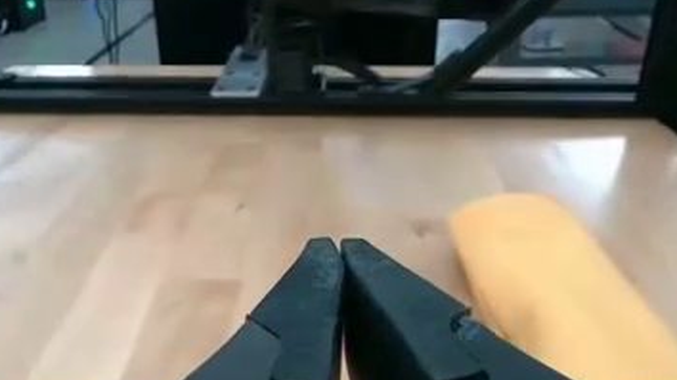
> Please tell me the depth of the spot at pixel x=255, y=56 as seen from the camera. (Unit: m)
0.713
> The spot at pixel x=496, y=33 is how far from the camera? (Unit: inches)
24.2
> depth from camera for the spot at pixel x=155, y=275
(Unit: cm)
37.5
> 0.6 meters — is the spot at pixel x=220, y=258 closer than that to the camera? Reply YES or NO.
YES.
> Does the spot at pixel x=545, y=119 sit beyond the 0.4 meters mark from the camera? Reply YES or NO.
YES.
